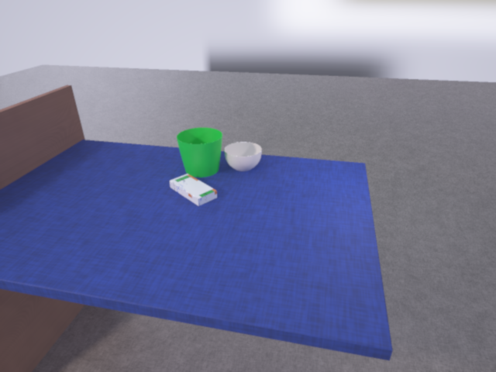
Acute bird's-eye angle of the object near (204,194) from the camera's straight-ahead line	43 deg
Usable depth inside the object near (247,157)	55 mm
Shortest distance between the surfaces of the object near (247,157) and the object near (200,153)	11 mm
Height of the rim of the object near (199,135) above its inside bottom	110 mm
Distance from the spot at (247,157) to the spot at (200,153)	144 mm
